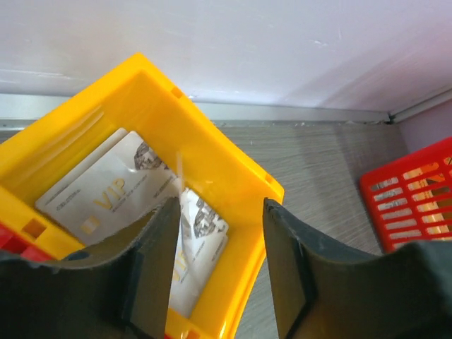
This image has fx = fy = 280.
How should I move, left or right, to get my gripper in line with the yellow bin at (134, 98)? I'm going with left.
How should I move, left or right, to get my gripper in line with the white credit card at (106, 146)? I'm going with left.
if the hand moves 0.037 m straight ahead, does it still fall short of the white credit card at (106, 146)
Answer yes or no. yes
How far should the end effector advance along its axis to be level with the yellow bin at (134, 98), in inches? Something like 3.0 in.
